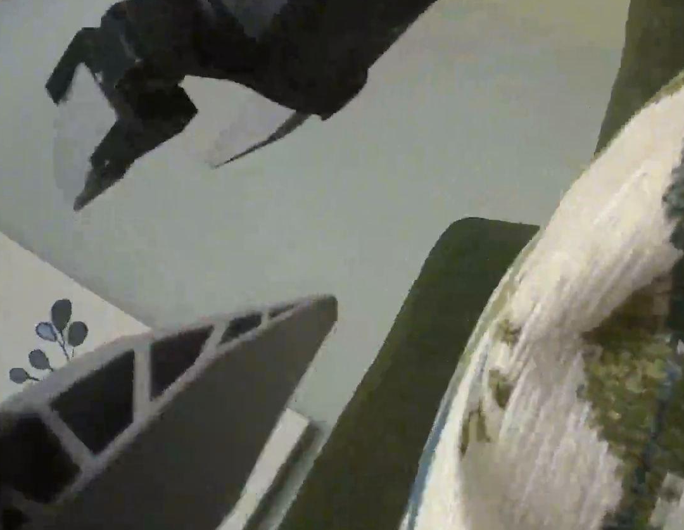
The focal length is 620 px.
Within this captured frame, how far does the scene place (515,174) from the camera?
1.316 meters

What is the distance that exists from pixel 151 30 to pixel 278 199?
1118mm

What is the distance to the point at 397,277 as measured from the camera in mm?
1205

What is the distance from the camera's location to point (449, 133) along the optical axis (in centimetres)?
138.2

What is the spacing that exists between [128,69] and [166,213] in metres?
1.149

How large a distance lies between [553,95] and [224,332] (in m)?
1.497

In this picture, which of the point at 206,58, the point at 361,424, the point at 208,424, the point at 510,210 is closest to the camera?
the point at 208,424

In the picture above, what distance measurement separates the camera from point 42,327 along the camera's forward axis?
3.824ft

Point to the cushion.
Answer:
(595,518)

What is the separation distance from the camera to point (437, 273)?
82.2cm

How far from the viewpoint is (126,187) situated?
4.409 feet

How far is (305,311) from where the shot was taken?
0.107m

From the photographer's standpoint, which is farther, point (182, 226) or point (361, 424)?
point (182, 226)

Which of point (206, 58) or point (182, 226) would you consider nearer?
point (206, 58)

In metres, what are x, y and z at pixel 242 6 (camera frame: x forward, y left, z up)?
(0.213, 0.038, 0.087)

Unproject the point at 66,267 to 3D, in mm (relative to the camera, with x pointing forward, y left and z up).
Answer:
(1253, 514, -12)

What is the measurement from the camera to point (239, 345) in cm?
9.5

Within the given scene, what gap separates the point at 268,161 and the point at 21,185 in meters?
0.504
